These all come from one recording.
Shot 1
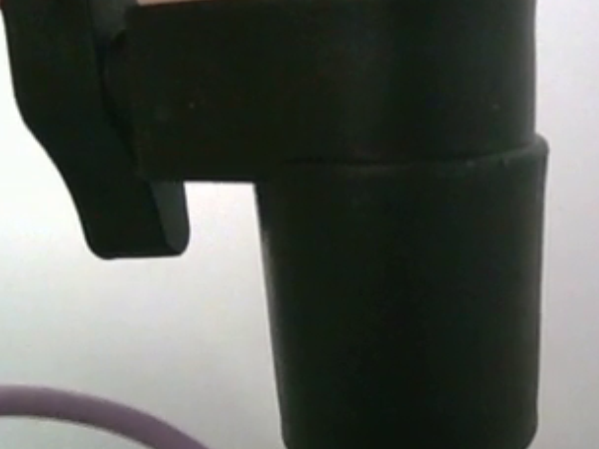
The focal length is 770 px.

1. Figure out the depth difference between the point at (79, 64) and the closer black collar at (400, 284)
approx. 36 mm
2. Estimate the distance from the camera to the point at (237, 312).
approx. 701 mm
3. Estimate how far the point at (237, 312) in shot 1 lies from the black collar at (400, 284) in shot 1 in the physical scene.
approx. 644 mm
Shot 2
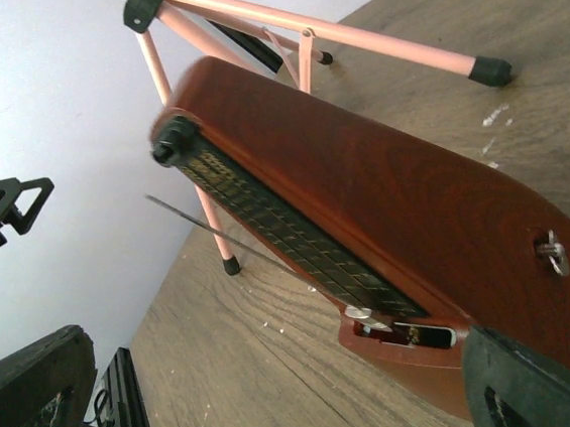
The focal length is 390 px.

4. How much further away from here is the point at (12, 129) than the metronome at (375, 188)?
approx. 570 mm
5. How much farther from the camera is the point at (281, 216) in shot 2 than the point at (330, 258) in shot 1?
75 mm
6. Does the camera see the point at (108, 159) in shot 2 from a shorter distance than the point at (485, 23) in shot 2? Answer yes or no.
no
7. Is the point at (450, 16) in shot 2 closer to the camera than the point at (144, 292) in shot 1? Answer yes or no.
yes
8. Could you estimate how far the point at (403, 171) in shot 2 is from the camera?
approx. 148 mm
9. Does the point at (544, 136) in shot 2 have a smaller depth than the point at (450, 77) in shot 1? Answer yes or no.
no
